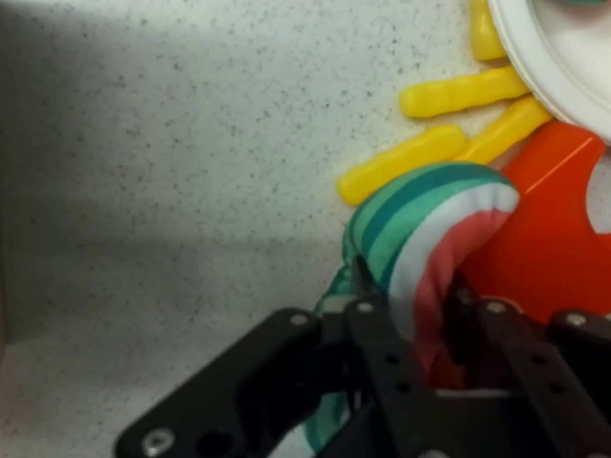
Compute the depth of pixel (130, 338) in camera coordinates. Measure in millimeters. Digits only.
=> 204
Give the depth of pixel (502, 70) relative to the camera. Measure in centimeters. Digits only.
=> 17.1
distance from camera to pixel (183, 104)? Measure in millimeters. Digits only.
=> 178
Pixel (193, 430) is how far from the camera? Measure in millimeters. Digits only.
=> 85
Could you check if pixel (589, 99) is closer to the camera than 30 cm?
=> Yes.
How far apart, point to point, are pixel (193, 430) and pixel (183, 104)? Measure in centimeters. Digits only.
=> 12.8
